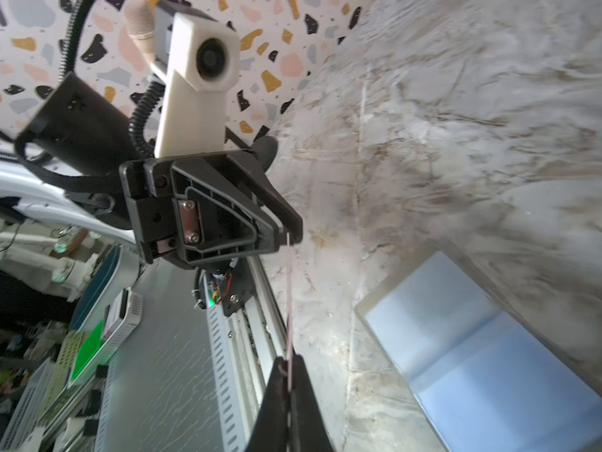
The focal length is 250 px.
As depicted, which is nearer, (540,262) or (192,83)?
(192,83)

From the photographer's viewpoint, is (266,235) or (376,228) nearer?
(266,235)

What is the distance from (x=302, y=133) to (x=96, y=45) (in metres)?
0.439

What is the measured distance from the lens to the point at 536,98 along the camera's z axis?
0.267m

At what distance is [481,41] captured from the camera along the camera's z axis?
34.0cm

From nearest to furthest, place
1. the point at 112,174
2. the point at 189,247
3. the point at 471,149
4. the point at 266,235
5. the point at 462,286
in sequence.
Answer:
the point at 266,235
the point at 189,247
the point at 112,174
the point at 462,286
the point at 471,149

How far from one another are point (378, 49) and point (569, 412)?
519 millimetres

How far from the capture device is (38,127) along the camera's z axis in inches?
6.37

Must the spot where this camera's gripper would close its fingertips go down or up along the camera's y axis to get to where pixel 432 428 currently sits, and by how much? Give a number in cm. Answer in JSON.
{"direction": "down", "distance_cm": 10.2}

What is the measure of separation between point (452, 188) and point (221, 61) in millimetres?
254

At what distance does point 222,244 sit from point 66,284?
1304 millimetres

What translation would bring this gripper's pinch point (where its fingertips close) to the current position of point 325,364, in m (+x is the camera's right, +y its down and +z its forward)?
(0.032, 0.093, 0.189)

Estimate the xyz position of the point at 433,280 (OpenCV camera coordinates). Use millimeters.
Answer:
(125, 48, 247)

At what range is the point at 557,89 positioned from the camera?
25.9 centimetres

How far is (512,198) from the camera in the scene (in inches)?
9.56

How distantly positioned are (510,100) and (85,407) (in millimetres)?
938

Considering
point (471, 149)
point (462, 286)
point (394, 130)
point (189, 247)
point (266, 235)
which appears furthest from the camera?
point (394, 130)

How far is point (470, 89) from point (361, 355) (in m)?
0.320

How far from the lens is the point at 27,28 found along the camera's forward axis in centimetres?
43.0

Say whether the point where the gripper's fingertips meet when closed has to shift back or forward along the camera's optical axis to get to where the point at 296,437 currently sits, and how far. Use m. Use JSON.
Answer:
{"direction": "back", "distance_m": 0.034}

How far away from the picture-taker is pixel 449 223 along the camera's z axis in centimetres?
26.7

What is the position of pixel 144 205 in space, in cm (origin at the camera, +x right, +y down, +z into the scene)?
(-10.1, -1.3, 15.9)

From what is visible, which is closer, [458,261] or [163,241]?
[163,241]

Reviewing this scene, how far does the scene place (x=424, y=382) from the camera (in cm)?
21.7

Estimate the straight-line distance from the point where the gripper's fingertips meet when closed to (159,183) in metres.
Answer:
0.125

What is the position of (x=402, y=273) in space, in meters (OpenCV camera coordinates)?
(0.107, 0.047, 0.275)

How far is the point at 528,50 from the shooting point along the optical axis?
0.967 feet
